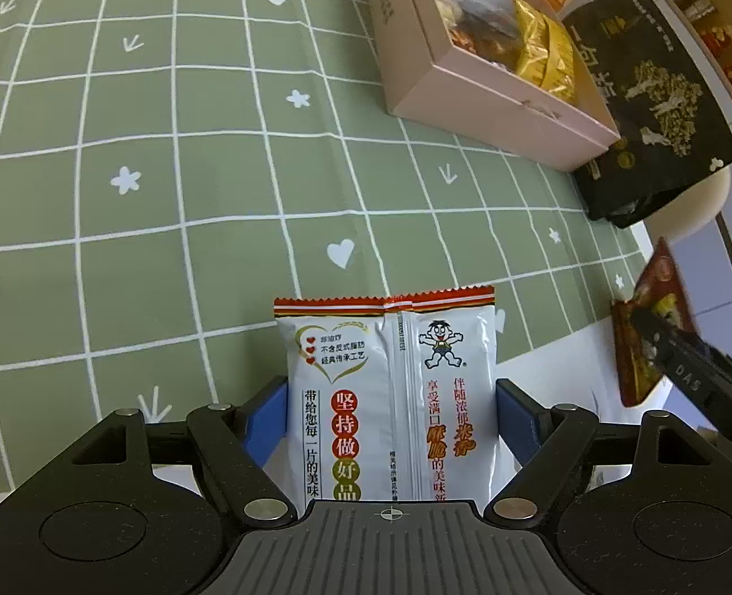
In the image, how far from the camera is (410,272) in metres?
0.230

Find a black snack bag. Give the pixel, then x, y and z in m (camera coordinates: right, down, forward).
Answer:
[654, 103], at (0.262, -0.176, 0.290)

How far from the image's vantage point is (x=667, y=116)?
11.11 inches

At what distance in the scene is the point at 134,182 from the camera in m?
0.170

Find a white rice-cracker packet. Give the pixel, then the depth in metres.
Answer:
[389,392], 0.133 metres

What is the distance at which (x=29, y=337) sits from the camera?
13.1 centimetres

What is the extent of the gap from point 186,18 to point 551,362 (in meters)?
0.330

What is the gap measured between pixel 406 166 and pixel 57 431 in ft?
0.774

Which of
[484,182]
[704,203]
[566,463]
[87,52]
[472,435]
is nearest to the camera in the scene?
[566,463]

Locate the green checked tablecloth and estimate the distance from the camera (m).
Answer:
(134, 137), 0.175 m

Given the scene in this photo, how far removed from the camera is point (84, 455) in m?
0.071

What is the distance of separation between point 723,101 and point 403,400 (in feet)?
3.862

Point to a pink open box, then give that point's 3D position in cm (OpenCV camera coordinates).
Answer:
[445,81], at (4.8, -13.2, 23.1)

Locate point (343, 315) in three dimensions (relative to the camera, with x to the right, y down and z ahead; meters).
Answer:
(-0.007, 0.006, 0.140)

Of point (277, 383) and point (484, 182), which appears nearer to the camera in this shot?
point (277, 383)

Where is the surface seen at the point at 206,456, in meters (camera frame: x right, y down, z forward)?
(-0.032, 0.032, 0.077)

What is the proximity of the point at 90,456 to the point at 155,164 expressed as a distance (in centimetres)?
14.9

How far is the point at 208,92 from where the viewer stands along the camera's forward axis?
20.2 centimetres

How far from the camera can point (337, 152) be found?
0.757ft

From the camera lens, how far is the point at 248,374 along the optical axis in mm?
174

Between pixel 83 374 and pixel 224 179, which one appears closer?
pixel 83 374
